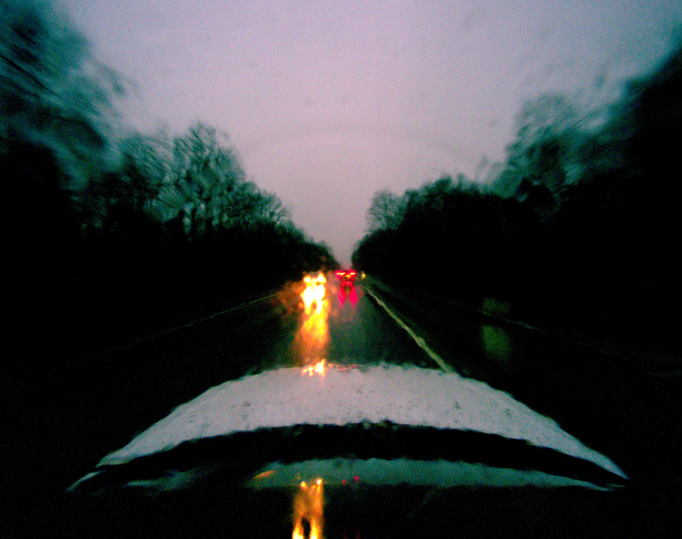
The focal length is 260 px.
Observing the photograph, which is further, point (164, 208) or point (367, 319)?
point (164, 208)

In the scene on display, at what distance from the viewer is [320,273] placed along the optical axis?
2842 centimetres

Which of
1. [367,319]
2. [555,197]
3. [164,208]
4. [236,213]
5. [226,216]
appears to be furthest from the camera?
[226,216]

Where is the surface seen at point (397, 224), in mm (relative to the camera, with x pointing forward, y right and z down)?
(37621, 7563, -6374)

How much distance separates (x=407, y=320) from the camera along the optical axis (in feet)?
26.0

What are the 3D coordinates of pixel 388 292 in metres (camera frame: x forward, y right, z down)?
(16.98, 2.85, 1.61)

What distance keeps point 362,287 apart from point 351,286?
1051mm

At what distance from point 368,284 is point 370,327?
62.3 ft

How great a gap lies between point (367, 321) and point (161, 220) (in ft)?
42.9

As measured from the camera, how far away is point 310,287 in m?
28.2

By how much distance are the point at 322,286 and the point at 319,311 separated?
756 inches

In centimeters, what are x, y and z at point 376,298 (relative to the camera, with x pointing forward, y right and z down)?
(1306, 160, 155)

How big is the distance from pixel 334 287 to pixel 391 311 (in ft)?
54.9

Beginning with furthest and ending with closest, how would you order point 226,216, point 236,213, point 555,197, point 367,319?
1. point 226,216
2. point 236,213
3. point 555,197
4. point 367,319

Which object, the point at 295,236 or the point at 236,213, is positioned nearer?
the point at 236,213

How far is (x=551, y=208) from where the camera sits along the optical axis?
12.0 metres

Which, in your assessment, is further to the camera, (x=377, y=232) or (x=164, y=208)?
(x=377, y=232)

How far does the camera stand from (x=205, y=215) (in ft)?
83.0

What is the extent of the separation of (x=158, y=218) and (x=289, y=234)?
31.5 meters

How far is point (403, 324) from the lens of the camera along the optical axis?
22.7 feet

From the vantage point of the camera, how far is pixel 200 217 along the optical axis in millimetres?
25245

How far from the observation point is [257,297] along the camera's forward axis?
54.4ft

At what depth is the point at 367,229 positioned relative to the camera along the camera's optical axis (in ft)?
160
